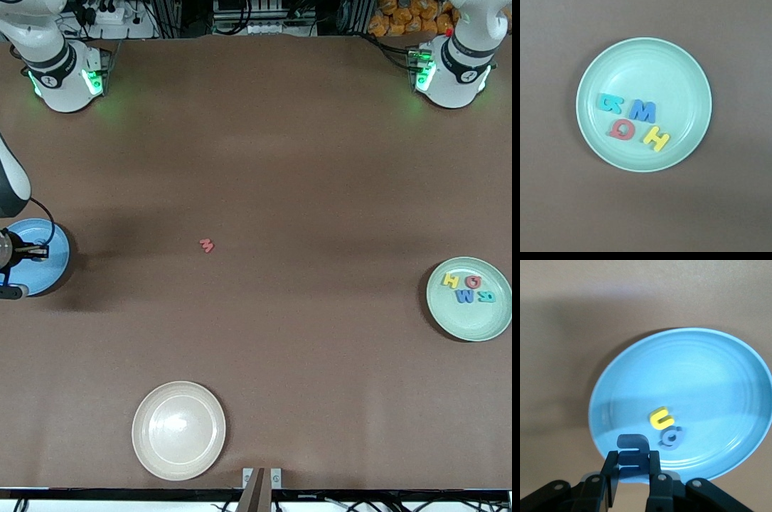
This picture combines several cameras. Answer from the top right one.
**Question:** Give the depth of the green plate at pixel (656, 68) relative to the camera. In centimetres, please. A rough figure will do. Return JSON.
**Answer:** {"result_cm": 61}

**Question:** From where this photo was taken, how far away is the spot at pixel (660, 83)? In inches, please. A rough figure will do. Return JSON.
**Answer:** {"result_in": 24}

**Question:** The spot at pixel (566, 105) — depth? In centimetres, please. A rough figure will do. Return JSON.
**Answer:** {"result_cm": 61}

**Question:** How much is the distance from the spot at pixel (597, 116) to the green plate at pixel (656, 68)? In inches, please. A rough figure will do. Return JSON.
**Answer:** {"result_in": 5}

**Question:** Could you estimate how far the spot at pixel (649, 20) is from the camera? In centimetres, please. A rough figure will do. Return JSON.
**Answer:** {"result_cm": 61}

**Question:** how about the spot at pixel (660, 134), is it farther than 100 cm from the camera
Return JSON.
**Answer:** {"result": false}

